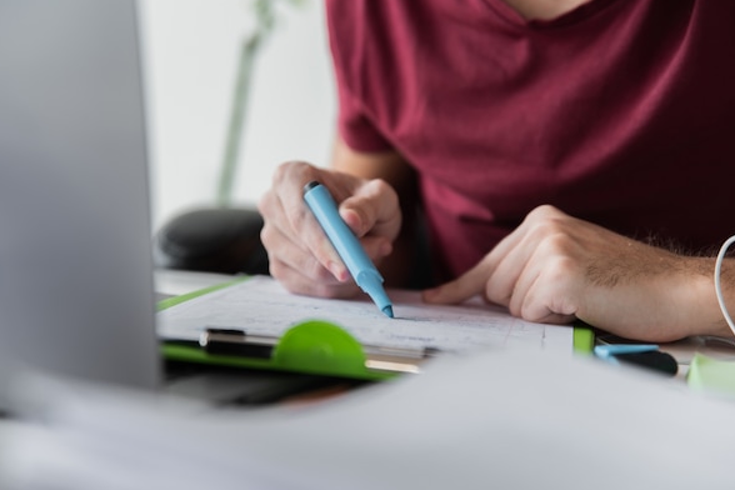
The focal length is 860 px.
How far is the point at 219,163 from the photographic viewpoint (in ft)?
8.02

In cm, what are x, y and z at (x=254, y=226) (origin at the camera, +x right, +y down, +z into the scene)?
(-13, -2, 99)

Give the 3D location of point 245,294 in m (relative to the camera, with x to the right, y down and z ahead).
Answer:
(-0.10, 0.04, 0.73)

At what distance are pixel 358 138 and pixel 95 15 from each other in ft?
2.57

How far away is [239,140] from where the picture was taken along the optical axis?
2.32 metres

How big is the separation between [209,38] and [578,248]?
6.34ft

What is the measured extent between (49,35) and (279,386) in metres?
0.21

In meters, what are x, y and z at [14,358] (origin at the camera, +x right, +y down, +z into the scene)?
(-0.16, 0.05, 0.40)

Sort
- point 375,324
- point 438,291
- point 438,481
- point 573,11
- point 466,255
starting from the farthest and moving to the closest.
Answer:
1. point 466,255
2. point 573,11
3. point 438,291
4. point 375,324
5. point 438,481

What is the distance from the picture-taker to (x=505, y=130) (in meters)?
0.98

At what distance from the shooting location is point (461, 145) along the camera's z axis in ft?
3.33

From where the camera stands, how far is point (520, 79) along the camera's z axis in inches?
38.2

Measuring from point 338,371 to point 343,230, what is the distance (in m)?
0.24

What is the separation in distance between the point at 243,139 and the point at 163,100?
27 cm

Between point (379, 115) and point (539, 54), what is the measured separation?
223 mm

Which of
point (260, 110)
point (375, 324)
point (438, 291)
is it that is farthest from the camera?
point (260, 110)

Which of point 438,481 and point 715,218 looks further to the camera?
point 715,218

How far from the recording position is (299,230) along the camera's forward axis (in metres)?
0.74

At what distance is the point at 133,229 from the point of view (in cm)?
37

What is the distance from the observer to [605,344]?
2.02ft

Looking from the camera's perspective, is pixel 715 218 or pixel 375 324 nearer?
pixel 375 324

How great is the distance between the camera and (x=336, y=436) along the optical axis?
0.27m

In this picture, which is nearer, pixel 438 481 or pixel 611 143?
pixel 438 481
